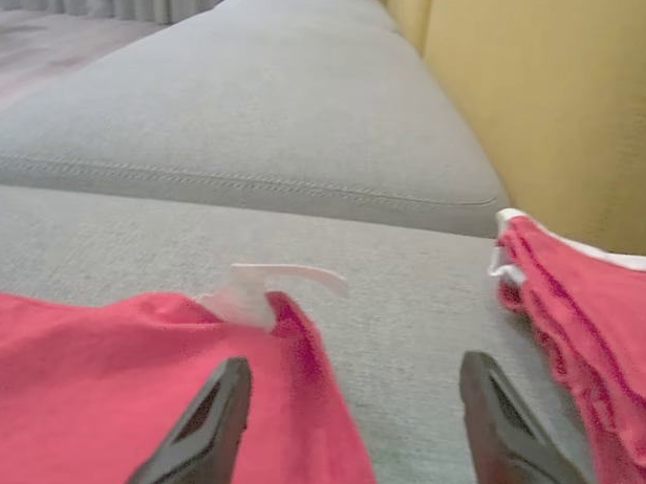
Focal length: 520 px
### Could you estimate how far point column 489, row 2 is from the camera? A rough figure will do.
823 mm

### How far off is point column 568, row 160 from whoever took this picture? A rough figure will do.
476 mm

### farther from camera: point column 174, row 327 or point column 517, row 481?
point column 174, row 327

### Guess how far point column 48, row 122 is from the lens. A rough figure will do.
516 mm

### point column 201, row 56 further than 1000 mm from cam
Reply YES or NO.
NO

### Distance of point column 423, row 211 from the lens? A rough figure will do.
485 mm

